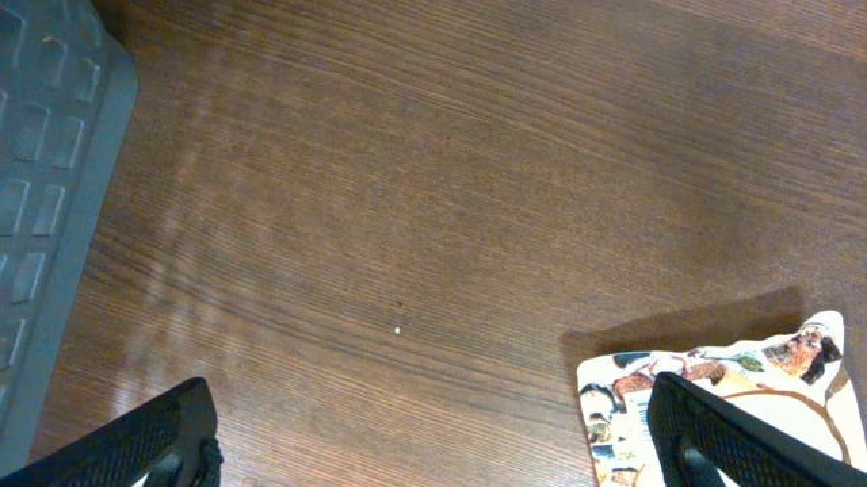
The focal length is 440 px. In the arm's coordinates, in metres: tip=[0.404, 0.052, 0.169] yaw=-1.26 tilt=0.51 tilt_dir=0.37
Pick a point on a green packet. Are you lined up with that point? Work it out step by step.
Green packet: pixel (778, 376)
Going straight down, the gripper lands at: (443, 313)
Gap right in the image ≈ 0.206 m
Gap up in the image ≈ -0.037 m
Image right, in the arm's axes = (cos(yaw), sin(yaw)) = (cos(-1.26), sin(-1.26)) = (0.306, -0.952)
Image up, in the arm's axes = (-sin(yaw), cos(yaw)) = (0.952, 0.306)
Move = gap right × image right + gap up × image up = 0.206 × (0.306, -0.952) + (-0.037) × (0.952, 0.306) = (0.028, -0.207) m
Goal = tip + move = (0.404, 0.052) + (0.028, -0.207) = (0.432, -0.155) m
Length of the move = √(0.028² + (-0.207)²) = 0.209 m
Lined up (within 0.02 m)? 0.209 ≥ 0.02, so no
